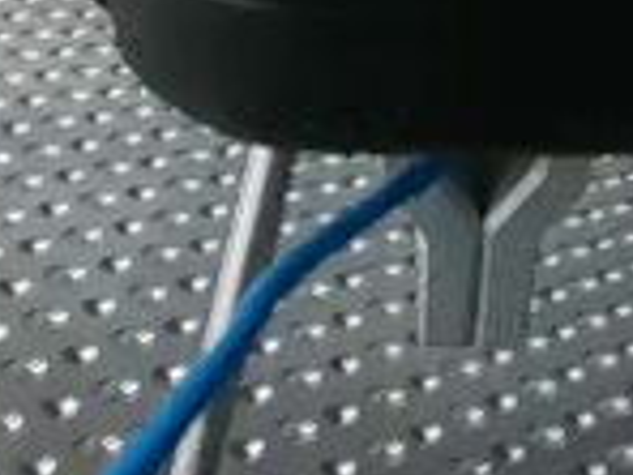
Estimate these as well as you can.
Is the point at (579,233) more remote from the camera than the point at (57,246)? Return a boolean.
True
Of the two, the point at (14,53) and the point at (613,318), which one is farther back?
The point at (14,53).
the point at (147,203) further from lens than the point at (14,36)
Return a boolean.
False
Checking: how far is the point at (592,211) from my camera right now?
42.5 cm.
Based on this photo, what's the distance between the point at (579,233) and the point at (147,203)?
14.0 cm.
